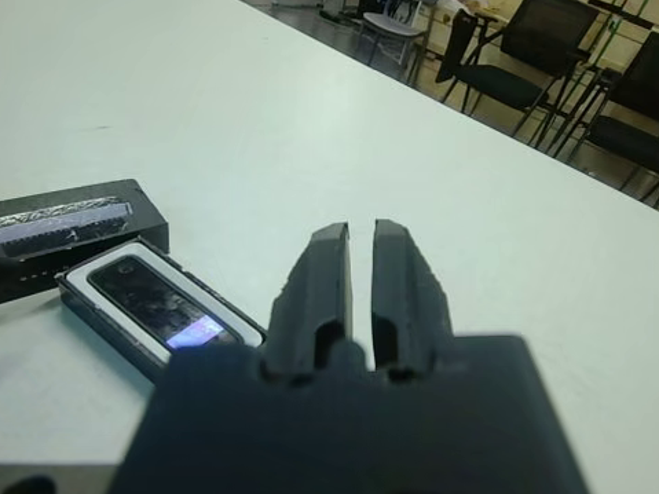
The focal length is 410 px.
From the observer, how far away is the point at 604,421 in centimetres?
25.0

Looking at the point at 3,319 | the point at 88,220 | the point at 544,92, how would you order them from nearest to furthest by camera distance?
the point at 3,319 < the point at 88,220 < the point at 544,92

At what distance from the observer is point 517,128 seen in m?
2.510

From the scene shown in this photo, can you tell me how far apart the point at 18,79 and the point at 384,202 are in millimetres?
369

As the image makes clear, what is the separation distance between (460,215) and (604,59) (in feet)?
8.820

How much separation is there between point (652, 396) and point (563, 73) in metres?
2.523

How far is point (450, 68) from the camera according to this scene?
2416 millimetres

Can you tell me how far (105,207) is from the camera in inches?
10.22

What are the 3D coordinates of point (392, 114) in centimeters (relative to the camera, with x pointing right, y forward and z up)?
(8.7, 55.6, 18.2)

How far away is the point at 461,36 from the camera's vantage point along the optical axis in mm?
2308

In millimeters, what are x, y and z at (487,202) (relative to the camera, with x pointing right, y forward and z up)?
(172, 433, 48)

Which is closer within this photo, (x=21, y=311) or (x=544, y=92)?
(x=21, y=311)

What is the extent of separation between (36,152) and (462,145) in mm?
458

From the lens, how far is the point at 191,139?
0.392 meters

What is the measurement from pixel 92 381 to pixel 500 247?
0.329m

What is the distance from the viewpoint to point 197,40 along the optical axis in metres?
0.593

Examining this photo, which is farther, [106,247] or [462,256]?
[462,256]

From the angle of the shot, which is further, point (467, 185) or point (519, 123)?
point (519, 123)

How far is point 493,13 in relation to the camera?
2652mm

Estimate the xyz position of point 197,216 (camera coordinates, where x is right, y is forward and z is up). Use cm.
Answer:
(-9.8, 31.3, 2.3)

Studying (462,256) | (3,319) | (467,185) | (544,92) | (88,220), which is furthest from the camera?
(544,92)

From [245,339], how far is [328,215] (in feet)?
0.532

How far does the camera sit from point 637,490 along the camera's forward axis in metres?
0.218
